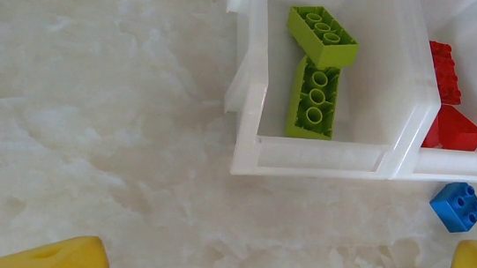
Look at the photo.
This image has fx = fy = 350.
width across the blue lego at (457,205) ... 4 cm
